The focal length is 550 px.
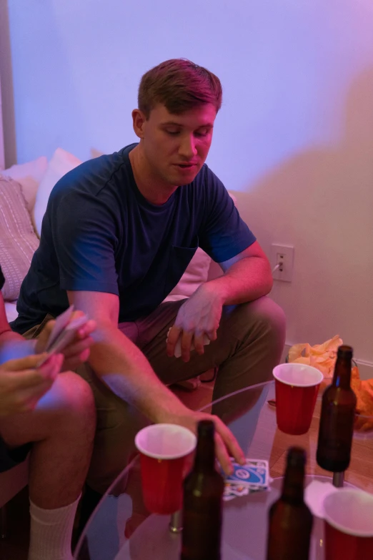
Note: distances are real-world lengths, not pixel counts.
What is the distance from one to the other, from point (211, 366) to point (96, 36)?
174cm

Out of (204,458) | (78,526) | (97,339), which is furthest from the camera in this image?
(78,526)

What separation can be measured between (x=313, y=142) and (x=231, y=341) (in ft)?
3.21

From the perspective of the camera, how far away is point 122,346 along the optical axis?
1.21 m

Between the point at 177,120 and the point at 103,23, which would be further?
the point at 103,23

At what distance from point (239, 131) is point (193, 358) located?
1.12 m

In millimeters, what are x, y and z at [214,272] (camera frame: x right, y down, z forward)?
(125, -35, 2418)

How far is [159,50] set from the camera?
94.9 inches

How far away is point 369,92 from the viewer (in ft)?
6.62

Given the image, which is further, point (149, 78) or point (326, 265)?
point (326, 265)

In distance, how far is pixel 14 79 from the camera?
2.89 meters

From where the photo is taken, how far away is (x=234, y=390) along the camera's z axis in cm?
162

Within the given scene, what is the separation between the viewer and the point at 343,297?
88.3 inches

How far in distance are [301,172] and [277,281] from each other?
474mm

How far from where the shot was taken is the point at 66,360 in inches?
41.7

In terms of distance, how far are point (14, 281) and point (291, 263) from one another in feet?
3.69

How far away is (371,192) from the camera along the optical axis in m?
2.11

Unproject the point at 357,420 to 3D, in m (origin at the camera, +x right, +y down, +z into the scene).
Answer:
(0.37, 0.30, 1.19)

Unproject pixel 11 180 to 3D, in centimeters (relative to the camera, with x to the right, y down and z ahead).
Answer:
(-75, -42, 234)

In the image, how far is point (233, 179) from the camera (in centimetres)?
238

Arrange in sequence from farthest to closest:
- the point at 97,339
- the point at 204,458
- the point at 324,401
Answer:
the point at 97,339, the point at 324,401, the point at 204,458

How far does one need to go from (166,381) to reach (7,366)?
732mm

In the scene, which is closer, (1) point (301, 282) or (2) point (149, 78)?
(2) point (149, 78)
